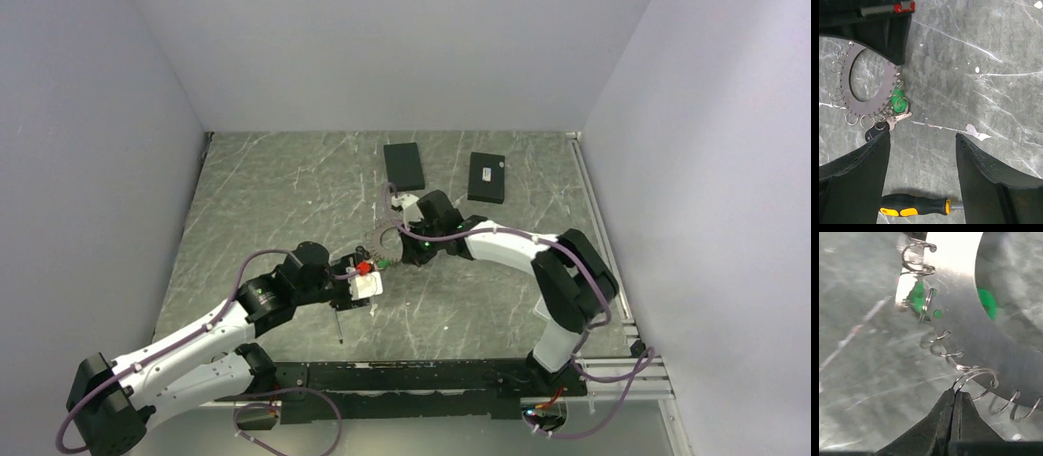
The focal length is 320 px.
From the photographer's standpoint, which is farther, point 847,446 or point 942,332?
point 847,446

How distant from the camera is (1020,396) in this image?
6.85 inches

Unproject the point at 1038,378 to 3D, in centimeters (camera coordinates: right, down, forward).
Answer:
(5.9, 1.9, 16.9)

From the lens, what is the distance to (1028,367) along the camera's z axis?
0.170 m

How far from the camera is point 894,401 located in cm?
21.1

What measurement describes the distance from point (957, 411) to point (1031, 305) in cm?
8.6

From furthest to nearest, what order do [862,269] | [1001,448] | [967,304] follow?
[862,269], [967,304], [1001,448]

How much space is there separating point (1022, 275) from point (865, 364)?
0.377ft

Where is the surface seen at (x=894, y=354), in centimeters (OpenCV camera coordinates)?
(-2.3, 0.7, 20.7)

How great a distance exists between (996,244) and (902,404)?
11.4cm

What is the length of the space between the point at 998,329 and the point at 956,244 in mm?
52

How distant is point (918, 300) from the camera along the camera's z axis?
19.3 centimetres

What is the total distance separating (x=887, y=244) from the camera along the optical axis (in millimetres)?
199

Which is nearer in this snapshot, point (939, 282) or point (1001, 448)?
point (1001, 448)

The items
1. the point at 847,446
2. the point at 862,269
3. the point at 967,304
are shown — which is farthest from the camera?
the point at 847,446

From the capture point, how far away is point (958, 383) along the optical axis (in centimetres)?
19.1

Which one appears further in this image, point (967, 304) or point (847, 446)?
point (847, 446)

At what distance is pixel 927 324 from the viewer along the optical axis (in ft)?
0.641

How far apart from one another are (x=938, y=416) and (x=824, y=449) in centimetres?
16.0

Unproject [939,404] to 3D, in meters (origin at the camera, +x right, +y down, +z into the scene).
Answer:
(0.003, 0.024, 0.126)

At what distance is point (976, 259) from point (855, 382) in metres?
0.113

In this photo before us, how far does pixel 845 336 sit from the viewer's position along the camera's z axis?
0.719 feet

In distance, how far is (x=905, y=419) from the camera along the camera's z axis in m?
0.209
